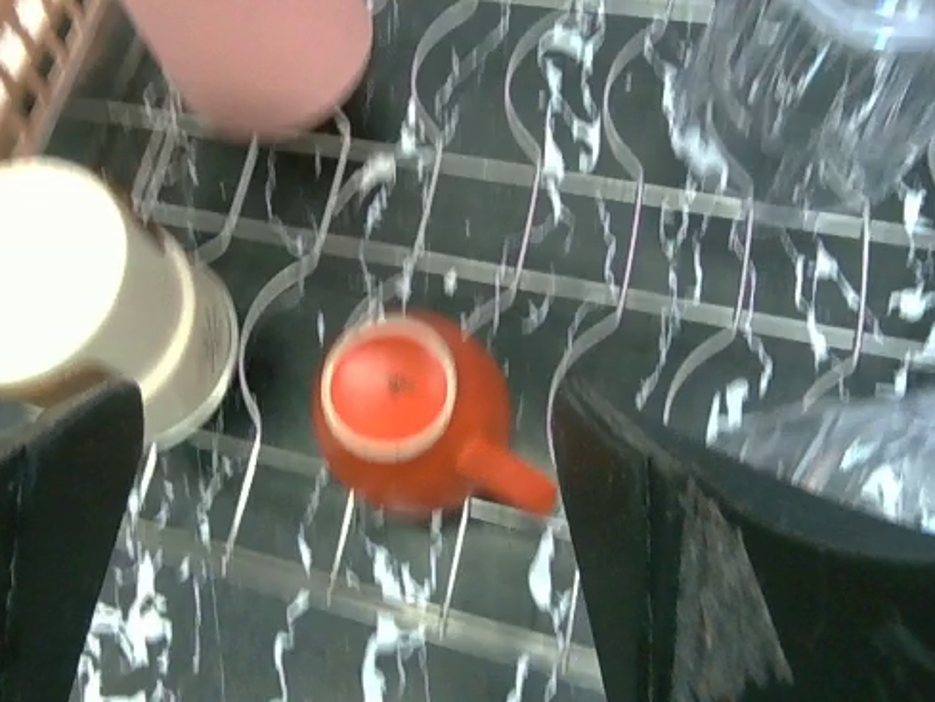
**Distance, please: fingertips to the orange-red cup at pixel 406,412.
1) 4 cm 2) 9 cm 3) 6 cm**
3) 6 cm

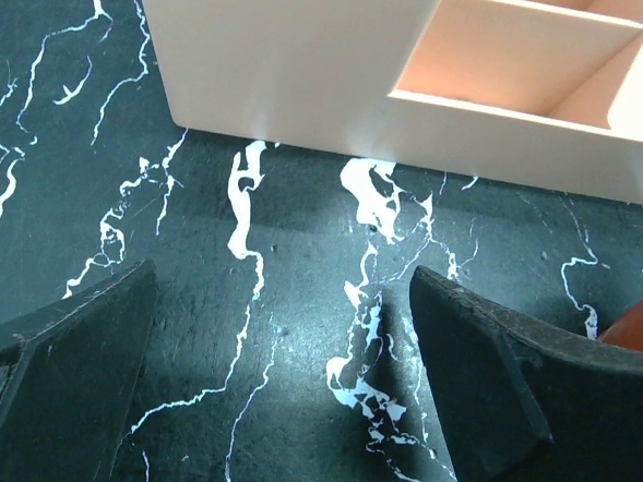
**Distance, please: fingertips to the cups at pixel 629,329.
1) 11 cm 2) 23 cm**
1) 11 cm

